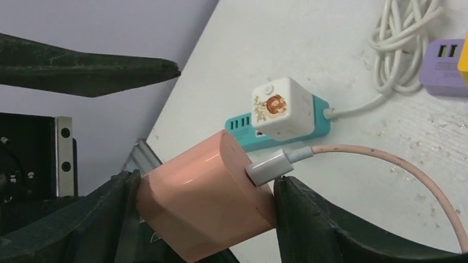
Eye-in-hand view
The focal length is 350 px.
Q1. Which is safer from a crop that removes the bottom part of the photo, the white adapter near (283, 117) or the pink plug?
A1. the white adapter

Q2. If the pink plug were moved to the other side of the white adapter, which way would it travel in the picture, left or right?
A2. right

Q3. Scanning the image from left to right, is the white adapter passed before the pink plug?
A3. no

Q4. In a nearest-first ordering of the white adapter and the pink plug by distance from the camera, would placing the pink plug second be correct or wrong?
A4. wrong

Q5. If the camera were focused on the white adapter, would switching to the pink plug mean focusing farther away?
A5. no

